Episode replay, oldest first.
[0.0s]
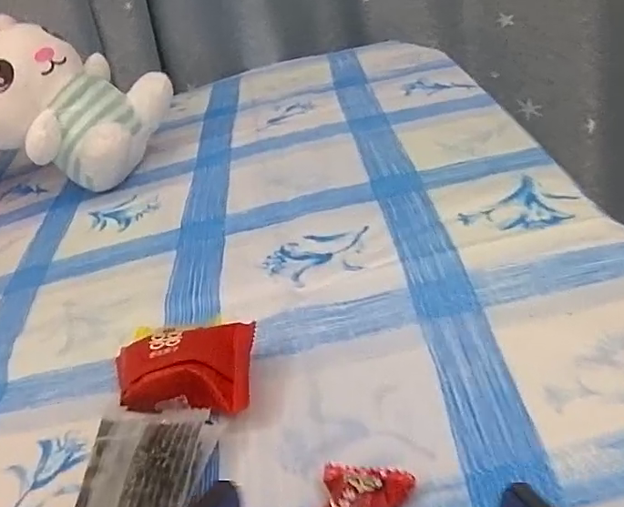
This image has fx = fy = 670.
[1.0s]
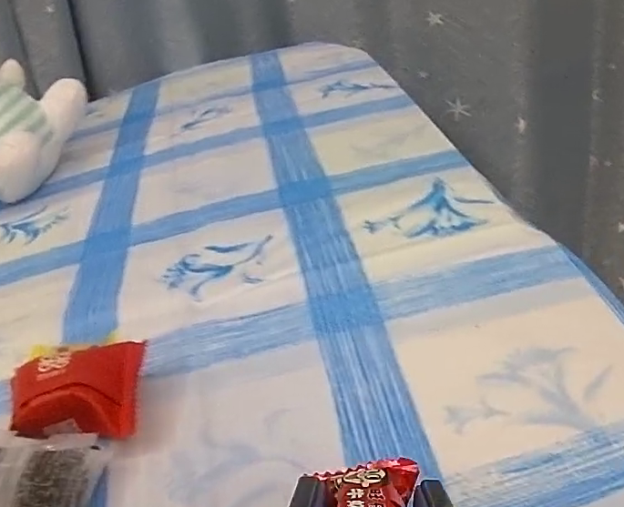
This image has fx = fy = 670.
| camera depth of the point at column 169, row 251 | 354 mm |
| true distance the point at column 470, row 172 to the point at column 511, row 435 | 184 mm |
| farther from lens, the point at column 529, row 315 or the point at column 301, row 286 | the point at column 301, row 286 |
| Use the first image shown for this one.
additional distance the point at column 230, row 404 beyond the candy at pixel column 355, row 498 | 54 mm |
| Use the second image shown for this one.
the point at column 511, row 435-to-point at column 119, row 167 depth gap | 257 mm |
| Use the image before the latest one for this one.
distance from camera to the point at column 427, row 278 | 311 mm |
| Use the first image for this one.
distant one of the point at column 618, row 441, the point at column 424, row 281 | the point at column 424, row 281 |
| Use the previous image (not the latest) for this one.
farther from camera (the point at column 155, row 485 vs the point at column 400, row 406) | the point at column 400, row 406 |
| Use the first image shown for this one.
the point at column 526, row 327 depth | 270 mm |
